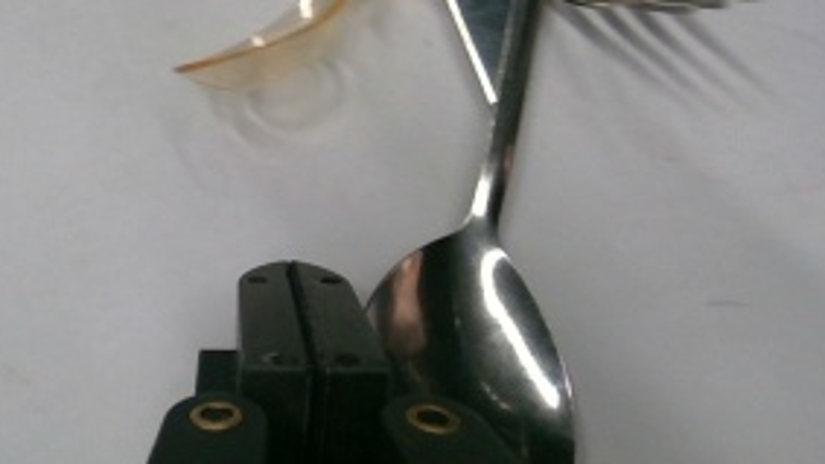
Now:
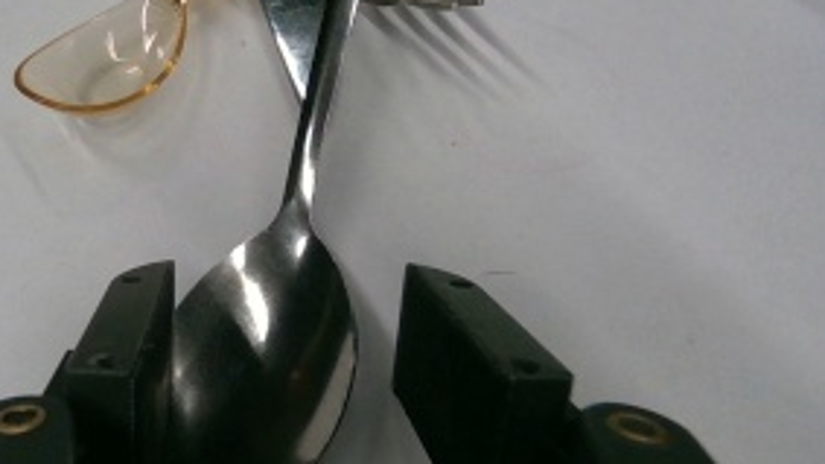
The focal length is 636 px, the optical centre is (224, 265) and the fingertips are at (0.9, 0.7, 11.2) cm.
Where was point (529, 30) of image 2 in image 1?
[757, 33]
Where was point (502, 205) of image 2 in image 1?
[726, 229]
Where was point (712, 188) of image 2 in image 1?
out of view
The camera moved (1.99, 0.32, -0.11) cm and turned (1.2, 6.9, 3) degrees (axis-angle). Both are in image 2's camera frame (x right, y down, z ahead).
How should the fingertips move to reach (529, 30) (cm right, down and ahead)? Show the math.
Same point in image 1: (757, 33)
Lens distortion: small
With the camera's turn undone = (757, 33) rotated by (-1.2, -6.9, -3) degrees = (624, 44)
Disparity in x = 624 − 529 = 95 px
Pixels from centre = 624 − 224 = 400 px
Depth = (focal length × move right − pixels from centre × move ahead) / disparity = (636 × 1.99 − 400 × (-0.11)) / 95 = (1265.64 − (-44)) / 95 = 1309.64 / 95 = 13.8 cm
Right of the camera = (x − centre x) × depth / focal length = (529 − 224) × 13.8 / 636 = 6.6 cm
Down from the camera = (y − centre y) × depth / focal length = (30 − 265) × 13.8 / 636 = -5.1 cm
Offset = (right, down, depth) − fingertips = (6.6, -5.1, 13.8) − (0.9, 0.7, 11.2) = (5.7, -5.8, 2.6) cm
Would closing now pinch that exact spot? no
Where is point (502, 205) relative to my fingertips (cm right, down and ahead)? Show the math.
Same point in image 1: (726, 229)
Lens distortion: small
With the camera's turn undone = (726, 229) rotated by (-1.2, -6.9, -3) degrees = (610, 223)
Disparity in x = 610 − 502 = 108 px
Pixels from centre = 610 − 224 = 386 px
Depth = (focal length × move right − pixels from centre × move ahead) / disparity = (636 × 1.99 − 386 × (-0.11)) / 108 = (1265.64 − (-42.46)) / 108 = 1308.1 / 108 = 12.1 cm
Right of the camera = (x − centre x) × depth / focal length = (502 − 224) × 12.1 / 636 = 5.3 cm
Down from the camera = (y − centre y) × depth / focal length = (205 − 265) × 12.1 / 636 = -1.1 cm
Offset = (right, down, depth) − fingertips = (5.3, -1.1, 12.1) − (0.9, 0.7, 11.2) = (4.4, -1.8, 0.9) cm
Would closing now pinch that exact spot? maybe
